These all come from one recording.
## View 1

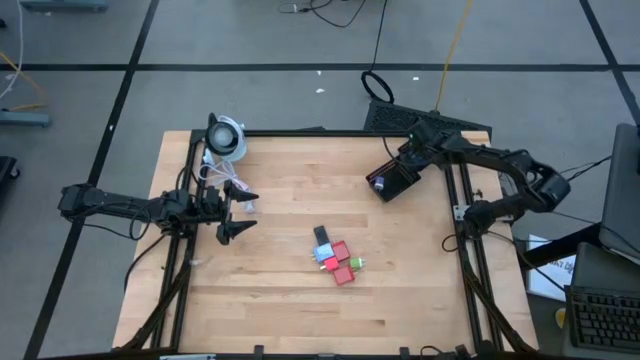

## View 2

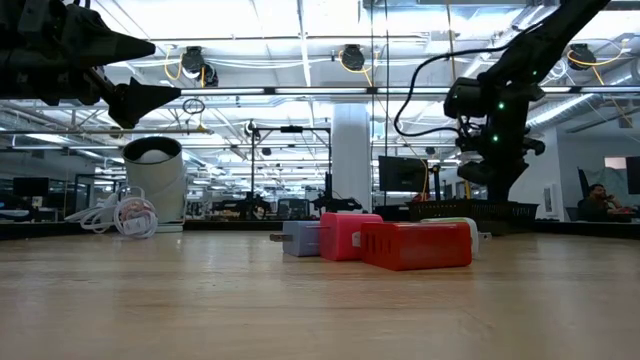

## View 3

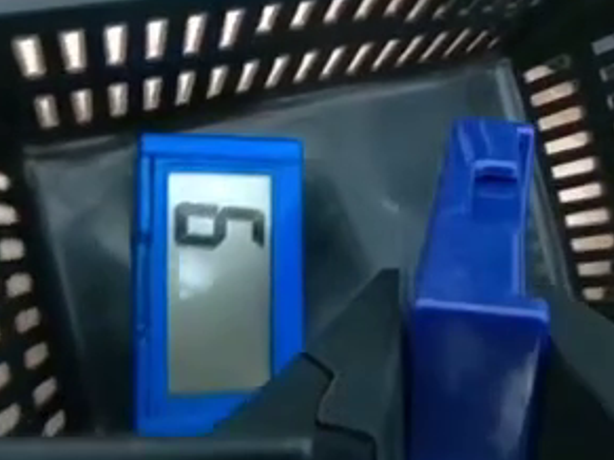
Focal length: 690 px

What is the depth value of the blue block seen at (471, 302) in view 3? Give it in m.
The blue block seen at (471, 302) in view 3 sits about 0.078 m away.
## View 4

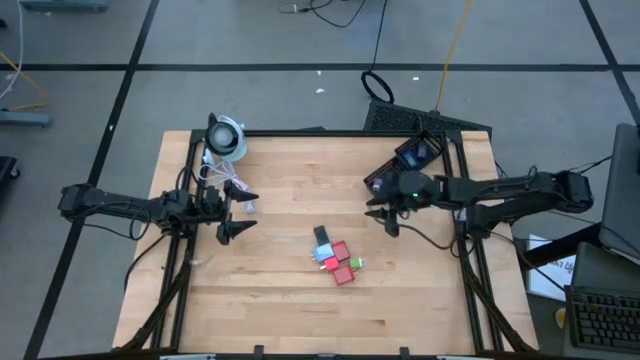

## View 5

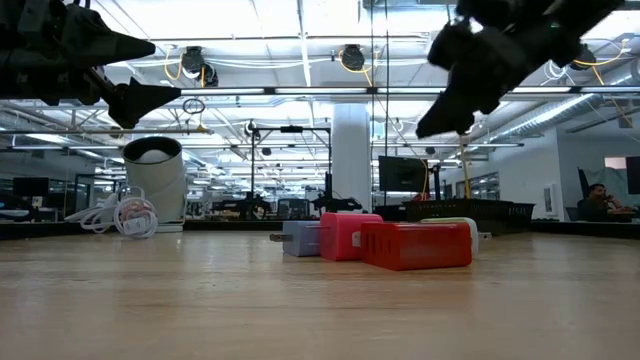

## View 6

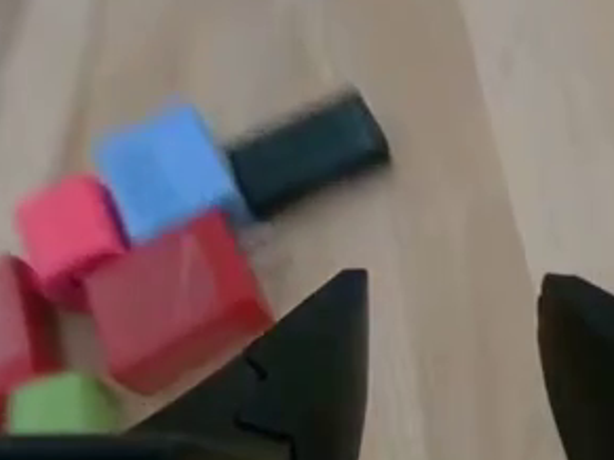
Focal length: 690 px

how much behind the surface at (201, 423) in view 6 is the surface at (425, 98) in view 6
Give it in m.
Just about 0.230 m.
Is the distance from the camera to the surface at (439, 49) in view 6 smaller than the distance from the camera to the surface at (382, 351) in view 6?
no
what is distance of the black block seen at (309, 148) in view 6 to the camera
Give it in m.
It's about 0.278 m away.
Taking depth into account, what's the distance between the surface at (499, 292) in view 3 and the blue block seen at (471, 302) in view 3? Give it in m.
Straight line: 0.005 m.
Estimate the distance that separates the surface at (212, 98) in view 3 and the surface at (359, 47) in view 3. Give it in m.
0.036 m or so.
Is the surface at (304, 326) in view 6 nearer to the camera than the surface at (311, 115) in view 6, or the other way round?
The surface at (304, 326) in view 6 is in front.
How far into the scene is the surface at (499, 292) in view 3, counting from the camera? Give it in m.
Estimated at 0.081 m.
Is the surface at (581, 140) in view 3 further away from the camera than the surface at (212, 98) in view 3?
yes
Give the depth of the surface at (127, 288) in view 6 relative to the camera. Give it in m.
It's roughly 0.257 m from the lens.
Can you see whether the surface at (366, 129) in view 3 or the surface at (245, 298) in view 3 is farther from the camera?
The surface at (366, 129) in view 3 is the farther one.
